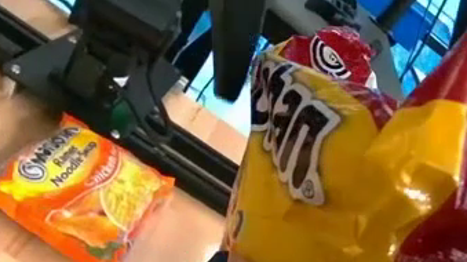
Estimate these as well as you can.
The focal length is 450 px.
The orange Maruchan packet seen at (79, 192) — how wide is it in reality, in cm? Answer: 10.3
